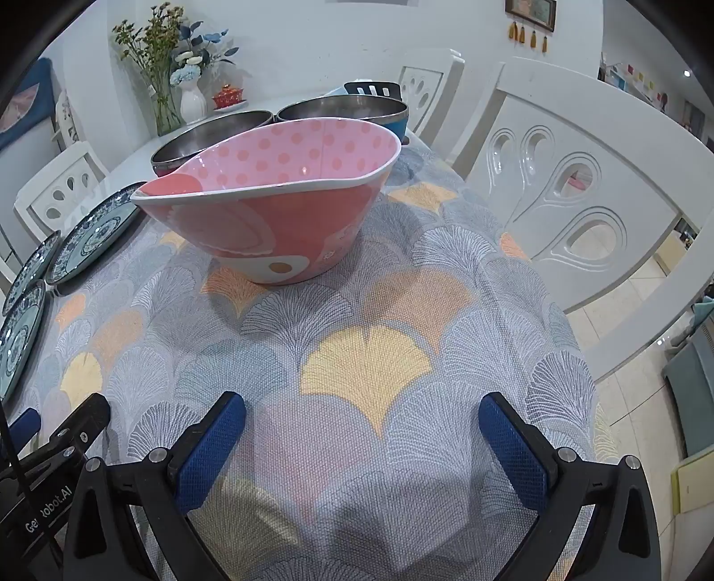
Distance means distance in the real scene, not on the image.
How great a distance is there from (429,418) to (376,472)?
31 mm

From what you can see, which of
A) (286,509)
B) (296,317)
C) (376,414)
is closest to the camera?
(286,509)

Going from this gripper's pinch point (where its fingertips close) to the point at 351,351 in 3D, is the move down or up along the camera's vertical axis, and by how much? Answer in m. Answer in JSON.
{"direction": "up", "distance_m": 0.021}

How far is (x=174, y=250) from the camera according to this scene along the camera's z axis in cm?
17.6

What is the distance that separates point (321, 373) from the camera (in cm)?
11.8

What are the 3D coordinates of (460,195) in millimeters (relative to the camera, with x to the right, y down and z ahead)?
(85, -101, 202)

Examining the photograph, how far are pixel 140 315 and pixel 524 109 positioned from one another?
1.377ft

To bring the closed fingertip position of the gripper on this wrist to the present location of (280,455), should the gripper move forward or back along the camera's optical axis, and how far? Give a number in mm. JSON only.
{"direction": "back", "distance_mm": 32}

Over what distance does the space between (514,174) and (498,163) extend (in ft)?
0.132

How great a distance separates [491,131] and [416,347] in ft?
1.114

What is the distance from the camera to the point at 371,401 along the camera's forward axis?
11.1cm

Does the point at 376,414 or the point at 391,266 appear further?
the point at 391,266

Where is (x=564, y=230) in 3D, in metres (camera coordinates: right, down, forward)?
(0.189, -0.080, 0.191)

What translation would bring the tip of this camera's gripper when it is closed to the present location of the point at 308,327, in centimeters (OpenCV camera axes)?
(-2.6, -3.2, 0.3)

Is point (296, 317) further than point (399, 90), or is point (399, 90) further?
point (399, 90)

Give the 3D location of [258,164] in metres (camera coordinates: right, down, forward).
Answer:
(-0.075, -0.113, 0.172)

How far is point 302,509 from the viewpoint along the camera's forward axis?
0.084 metres

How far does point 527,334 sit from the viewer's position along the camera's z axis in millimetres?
124

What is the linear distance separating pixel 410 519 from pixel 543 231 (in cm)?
26.1

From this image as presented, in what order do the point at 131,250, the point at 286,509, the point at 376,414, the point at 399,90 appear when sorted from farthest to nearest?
the point at 399,90 > the point at 131,250 > the point at 376,414 > the point at 286,509

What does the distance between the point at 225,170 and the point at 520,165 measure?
0.972 feet

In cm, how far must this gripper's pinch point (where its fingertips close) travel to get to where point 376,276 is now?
6.3

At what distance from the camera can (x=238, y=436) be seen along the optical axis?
0.318ft

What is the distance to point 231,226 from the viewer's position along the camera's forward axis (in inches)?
3.43

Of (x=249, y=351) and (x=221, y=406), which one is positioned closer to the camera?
(x=221, y=406)

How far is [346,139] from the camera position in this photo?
15.9 centimetres

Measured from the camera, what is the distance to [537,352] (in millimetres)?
118
